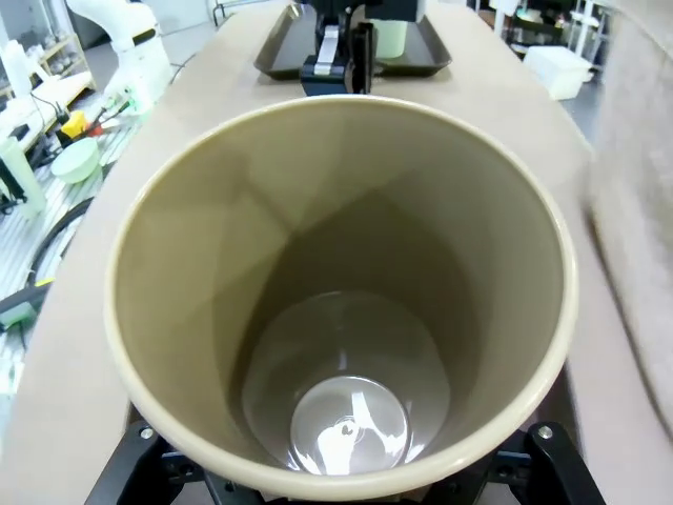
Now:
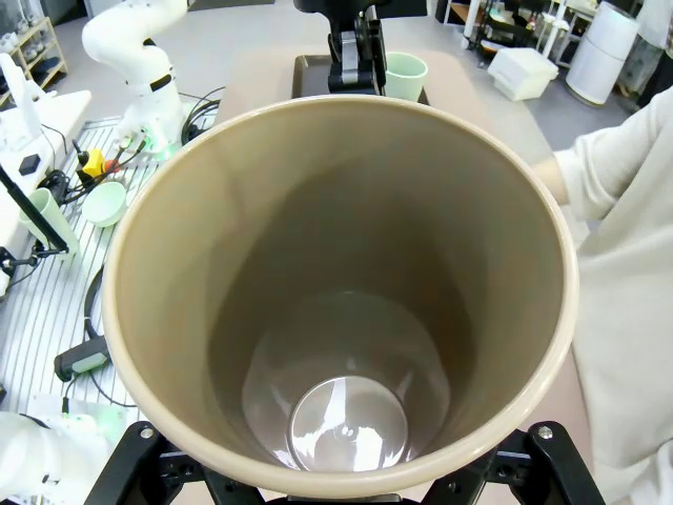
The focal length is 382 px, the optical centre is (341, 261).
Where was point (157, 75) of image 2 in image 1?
[140, 29]
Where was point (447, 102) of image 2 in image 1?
[457, 34]
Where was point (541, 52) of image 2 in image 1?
[573, 51]
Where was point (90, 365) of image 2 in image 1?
[17, 317]
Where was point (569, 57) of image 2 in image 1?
[602, 59]
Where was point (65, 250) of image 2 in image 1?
[22, 200]
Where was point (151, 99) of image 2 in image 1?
[134, 55]
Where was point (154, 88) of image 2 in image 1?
[136, 43]
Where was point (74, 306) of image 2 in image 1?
[25, 262]
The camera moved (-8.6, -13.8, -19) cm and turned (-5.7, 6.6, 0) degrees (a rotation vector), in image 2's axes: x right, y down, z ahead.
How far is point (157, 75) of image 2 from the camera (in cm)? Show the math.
Same point in image 1: (140, 29)
Lens distortion: too large to triangulate
Depth by eye ~ 71.3 cm
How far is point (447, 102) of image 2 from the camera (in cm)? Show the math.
Same point in image 1: (457, 34)
Lens distortion: too large to triangulate
Depth by eye ~ 78.1 cm
